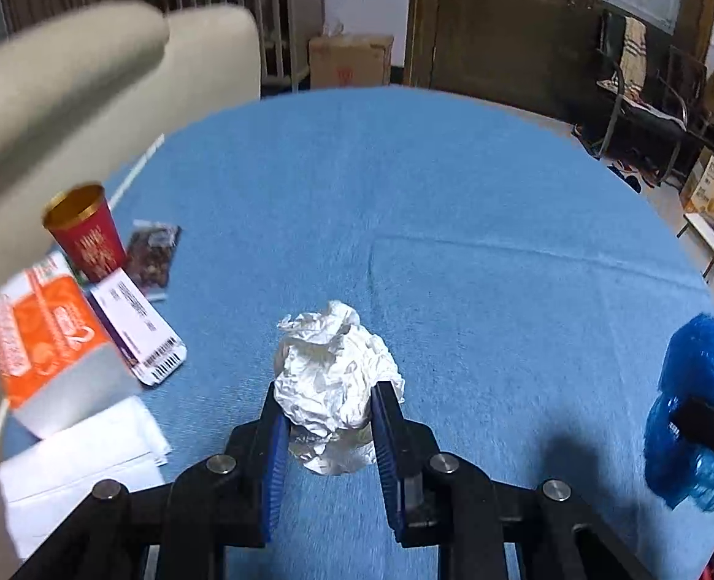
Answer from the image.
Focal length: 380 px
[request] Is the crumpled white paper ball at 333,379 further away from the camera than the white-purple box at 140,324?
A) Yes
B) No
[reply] B) No
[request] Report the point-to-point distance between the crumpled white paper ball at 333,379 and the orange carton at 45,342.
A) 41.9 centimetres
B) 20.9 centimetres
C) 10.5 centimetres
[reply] B) 20.9 centimetres
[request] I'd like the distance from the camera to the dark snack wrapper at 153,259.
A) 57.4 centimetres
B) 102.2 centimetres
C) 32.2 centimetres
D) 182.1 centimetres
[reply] C) 32.2 centimetres
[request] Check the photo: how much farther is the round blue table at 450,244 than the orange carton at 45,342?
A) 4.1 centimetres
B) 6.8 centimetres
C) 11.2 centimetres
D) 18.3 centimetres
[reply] D) 18.3 centimetres
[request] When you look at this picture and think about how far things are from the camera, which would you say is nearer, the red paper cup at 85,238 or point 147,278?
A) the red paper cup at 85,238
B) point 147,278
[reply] A) the red paper cup at 85,238
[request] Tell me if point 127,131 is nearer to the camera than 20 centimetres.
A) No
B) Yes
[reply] A) No
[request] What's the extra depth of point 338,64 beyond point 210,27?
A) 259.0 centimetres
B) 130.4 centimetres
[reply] B) 130.4 centimetres
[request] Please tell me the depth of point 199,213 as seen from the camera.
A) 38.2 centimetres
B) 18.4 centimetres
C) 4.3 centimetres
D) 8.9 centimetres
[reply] A) 38.2 centimetres
